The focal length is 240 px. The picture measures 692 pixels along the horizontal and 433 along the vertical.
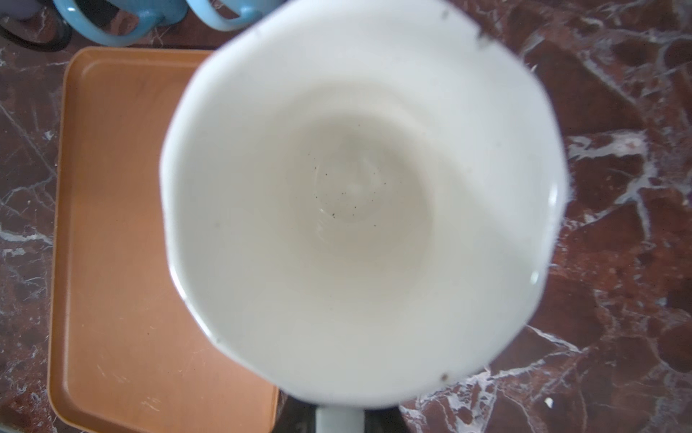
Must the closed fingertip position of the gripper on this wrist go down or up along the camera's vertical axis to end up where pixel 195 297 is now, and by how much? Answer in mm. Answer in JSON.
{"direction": "up", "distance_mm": 33}

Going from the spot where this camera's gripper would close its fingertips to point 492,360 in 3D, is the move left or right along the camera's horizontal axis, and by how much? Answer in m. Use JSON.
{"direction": "right", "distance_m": 0.133}

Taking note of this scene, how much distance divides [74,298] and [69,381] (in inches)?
3.70

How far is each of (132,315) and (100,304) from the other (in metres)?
0.04

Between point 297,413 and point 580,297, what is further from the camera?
point 580,297

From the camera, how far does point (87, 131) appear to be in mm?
266

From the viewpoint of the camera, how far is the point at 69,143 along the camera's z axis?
0.26m

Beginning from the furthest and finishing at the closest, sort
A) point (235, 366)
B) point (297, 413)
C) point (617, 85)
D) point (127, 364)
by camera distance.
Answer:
point (127, 364)
point (235, 366)
point (617, 85)
point (297, 413)

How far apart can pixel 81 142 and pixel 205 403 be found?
0.30m

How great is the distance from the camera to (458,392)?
21.1 cm

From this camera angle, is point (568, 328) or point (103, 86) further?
point (103, 86)

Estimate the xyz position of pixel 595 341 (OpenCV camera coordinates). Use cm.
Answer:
(20.5, 9.0, 19.2)

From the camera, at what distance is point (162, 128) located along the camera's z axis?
0.25 metres

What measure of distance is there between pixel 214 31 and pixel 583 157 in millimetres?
340

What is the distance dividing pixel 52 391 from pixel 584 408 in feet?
1.74

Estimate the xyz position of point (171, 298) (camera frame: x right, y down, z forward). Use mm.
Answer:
(-172, 77, 253)

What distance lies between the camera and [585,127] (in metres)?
0.19

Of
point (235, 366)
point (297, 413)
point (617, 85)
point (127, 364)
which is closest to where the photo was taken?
point (297, 413)

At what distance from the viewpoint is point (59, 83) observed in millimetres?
274

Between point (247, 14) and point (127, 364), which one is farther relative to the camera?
point (127, 364)

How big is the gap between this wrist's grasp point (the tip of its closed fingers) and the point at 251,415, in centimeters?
21.6

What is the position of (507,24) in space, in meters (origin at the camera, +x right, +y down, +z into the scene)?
(0.137, -0.145, 0.194)

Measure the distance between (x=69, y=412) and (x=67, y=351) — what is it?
0.06 meters

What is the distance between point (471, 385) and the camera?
20.9 centimetres

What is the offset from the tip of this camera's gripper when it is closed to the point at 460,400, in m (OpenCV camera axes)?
(0.108, 0.097, 0.116)

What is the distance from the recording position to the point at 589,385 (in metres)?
0.19

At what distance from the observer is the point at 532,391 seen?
201 mm
